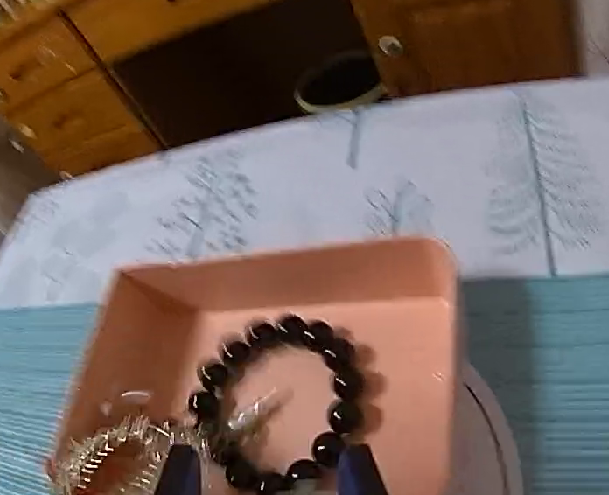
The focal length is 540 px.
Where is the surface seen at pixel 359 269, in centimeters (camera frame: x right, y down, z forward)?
(2.4, 1.0, 23.9)

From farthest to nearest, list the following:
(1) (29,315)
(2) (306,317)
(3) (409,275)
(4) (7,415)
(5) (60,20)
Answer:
(5) (60,20) → (1) (29,315) → (4) (7,415) → (2) (306,317) → (3) (409,275)

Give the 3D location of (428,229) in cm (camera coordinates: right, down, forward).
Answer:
(6.5, -1.0, 27.6)

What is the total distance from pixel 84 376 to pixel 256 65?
126.6 cm

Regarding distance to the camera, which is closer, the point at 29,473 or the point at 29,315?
the point at 29,473

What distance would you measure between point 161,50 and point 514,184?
3.399 feet

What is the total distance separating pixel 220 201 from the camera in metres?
0.36

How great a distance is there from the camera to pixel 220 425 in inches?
9.36

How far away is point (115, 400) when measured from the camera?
9.97 inches

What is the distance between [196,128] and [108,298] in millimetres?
1027

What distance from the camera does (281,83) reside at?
1404 millimetres

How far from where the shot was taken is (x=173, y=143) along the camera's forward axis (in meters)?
1.16

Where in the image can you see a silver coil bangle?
(116,461)

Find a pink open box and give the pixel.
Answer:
(381, 279)

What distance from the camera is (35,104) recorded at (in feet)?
3.44

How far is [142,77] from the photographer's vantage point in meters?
1.07

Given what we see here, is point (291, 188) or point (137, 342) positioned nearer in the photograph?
point (137, 342)

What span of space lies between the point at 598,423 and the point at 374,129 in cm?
22.7

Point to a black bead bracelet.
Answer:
(287,401)

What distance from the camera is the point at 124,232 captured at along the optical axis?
0.38m
